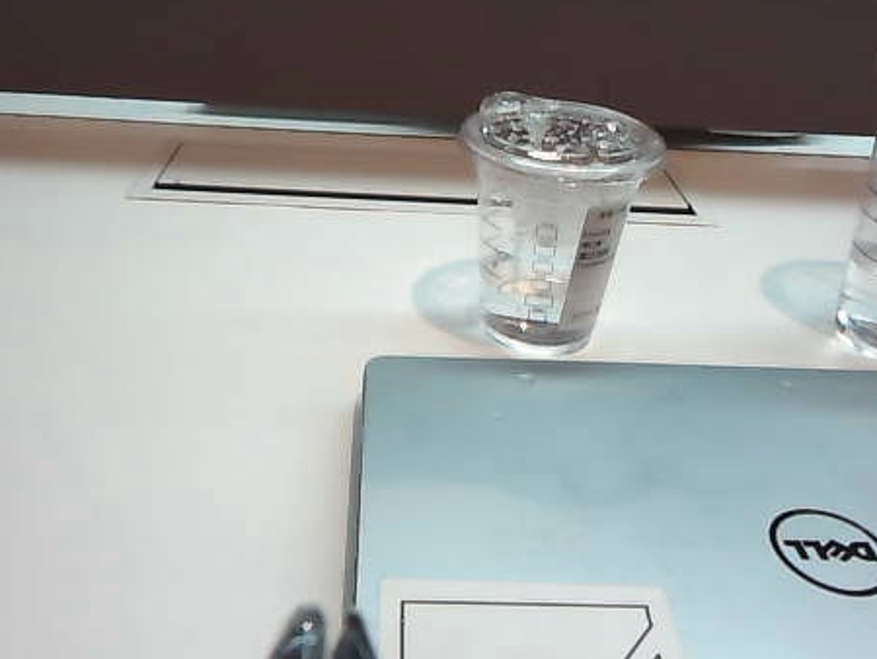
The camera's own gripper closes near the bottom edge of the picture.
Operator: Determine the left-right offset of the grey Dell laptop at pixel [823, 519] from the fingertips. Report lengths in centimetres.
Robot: right 15.3 centimetres
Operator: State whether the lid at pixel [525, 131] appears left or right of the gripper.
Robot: right
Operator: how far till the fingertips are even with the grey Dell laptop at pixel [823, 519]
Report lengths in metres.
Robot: 0.177 metres
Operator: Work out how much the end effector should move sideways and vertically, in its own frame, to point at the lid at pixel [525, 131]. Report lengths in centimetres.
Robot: right 5.6 centimetres, then down 5.7 centimetres
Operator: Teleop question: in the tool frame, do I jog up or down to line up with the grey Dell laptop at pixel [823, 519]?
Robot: down
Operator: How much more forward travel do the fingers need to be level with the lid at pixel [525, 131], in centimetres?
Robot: 33.4 centimetres
